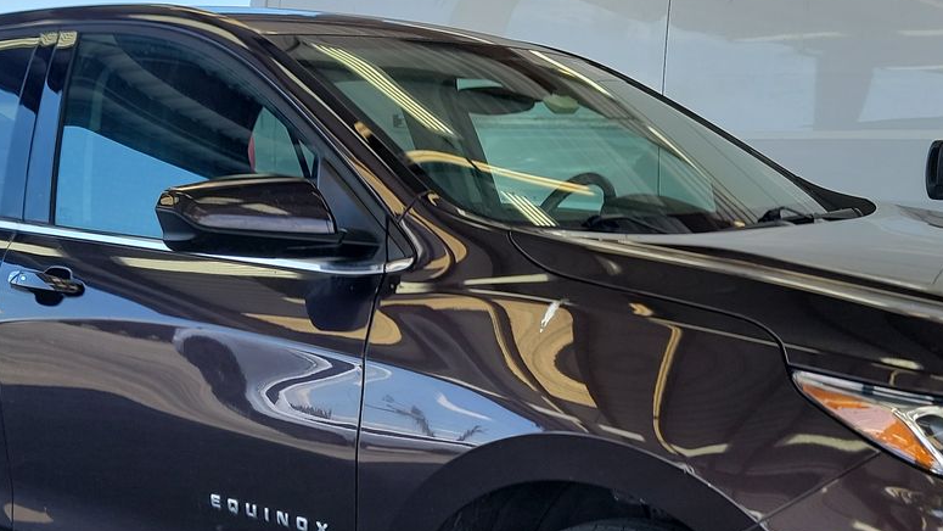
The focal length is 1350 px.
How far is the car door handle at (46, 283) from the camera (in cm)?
281.4
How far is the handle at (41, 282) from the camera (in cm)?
281.4
